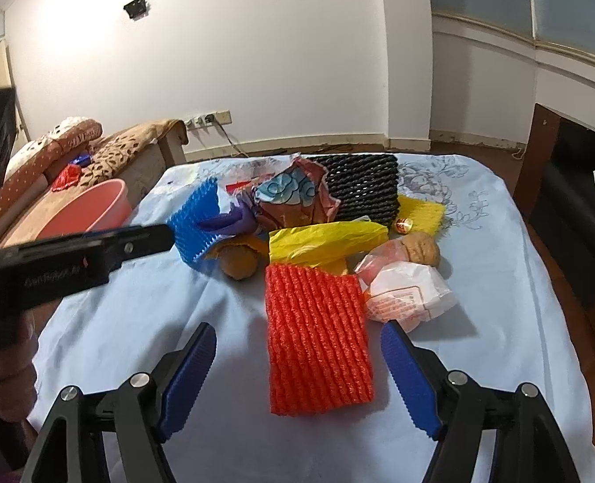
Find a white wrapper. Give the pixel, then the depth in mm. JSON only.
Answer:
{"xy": [408, 295], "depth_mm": 156}

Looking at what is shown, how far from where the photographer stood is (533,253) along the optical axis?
0.197 metres

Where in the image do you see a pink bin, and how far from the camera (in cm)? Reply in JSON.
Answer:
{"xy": [91, 212], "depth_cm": 40.9}

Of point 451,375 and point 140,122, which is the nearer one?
point 451,375

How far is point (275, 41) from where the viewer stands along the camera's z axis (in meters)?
1.275

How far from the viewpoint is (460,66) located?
4.187ft

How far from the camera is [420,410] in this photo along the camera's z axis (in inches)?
2.70

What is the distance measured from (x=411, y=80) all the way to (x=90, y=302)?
1666 mm

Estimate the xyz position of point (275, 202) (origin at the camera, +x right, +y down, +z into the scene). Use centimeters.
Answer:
(-1.8, -3.1, 21.5)

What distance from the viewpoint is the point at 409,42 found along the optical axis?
1.102 m

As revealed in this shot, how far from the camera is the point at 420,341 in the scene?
16.7cm

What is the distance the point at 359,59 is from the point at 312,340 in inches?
65.44

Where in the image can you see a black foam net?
[364,187]

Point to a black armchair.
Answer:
(589, 203)

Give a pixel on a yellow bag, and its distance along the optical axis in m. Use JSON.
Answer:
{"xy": [327, 240], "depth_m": 0.205}

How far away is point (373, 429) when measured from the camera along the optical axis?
4.99 inches

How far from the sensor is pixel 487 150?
1554 mm

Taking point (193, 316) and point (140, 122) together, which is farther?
point (140, 122)

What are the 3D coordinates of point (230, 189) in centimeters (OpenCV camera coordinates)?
(-5.8, -4.6, 22.9)

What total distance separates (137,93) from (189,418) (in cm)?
204.6

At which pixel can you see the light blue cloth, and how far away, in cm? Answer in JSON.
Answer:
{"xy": [501, 238], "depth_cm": 22.7}

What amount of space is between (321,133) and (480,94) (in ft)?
3.917

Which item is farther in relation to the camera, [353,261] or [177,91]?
[177,91]
